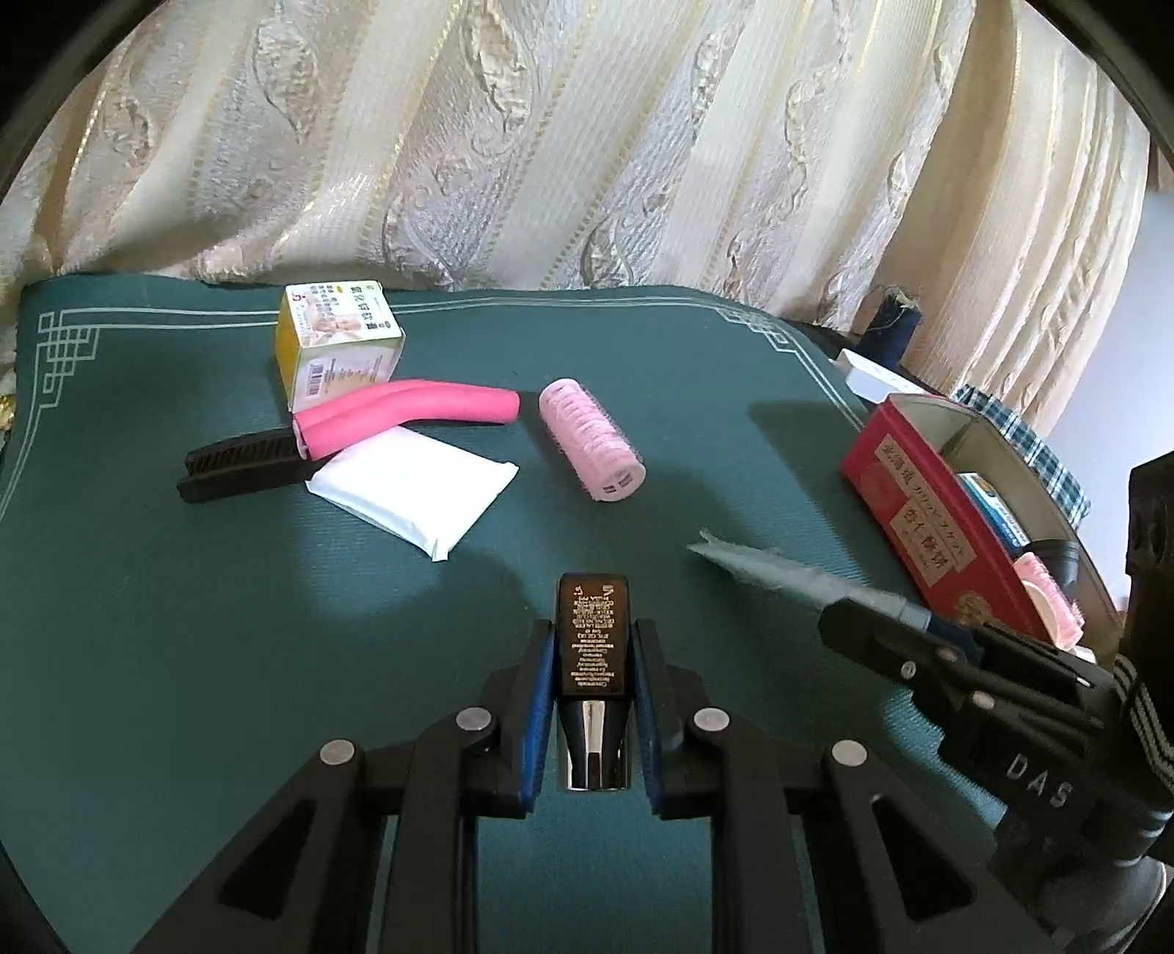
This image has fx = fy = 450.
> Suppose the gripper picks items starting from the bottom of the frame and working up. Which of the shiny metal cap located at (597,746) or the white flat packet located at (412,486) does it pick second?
the white flat packet
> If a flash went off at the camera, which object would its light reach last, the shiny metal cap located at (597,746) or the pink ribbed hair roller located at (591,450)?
the pink ribbed hair roller
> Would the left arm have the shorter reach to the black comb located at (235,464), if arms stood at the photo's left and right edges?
yes
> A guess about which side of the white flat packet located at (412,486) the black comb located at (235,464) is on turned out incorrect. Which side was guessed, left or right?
right
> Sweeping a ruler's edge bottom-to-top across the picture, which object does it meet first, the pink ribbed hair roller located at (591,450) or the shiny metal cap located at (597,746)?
the shiny metal cap
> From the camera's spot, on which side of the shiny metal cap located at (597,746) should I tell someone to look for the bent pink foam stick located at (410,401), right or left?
left
